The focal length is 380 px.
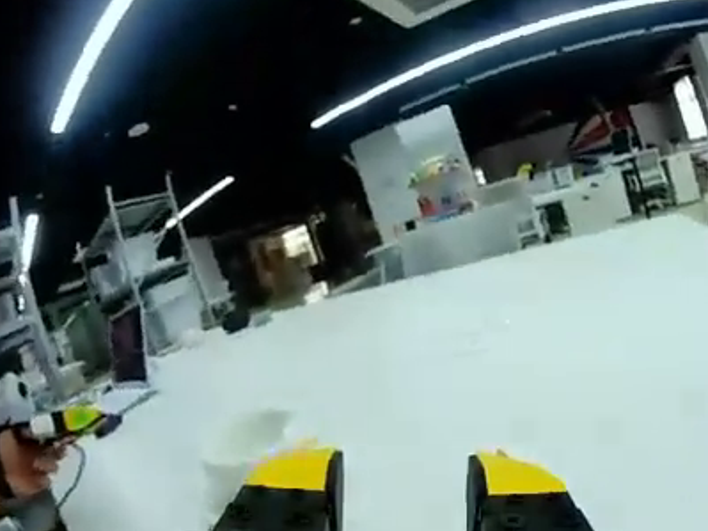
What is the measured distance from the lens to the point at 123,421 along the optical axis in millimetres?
730

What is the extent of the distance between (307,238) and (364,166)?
57.67 inches

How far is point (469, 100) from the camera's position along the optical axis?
16.494ft

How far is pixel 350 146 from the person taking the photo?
5941 millimetres

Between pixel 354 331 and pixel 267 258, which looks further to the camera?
pixel 267 258

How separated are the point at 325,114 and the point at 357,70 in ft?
3.314

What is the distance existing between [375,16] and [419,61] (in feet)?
3.732

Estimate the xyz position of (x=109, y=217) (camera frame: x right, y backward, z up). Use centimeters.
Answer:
(-194.0, -247.7, 38.3)

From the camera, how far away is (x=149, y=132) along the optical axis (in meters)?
3.167

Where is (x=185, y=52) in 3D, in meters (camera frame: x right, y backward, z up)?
(-1.289, -2.237, 1.549)

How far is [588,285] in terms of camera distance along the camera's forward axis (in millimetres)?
550

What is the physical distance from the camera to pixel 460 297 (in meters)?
0.789

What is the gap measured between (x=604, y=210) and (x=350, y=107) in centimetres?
307.6

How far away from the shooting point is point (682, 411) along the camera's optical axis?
0.190 metres

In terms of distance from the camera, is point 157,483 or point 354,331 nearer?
point 157,483

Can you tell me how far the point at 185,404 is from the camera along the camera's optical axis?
0.723 m

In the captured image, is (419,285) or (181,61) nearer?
(419,285)

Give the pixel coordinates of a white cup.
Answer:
(247, 448)
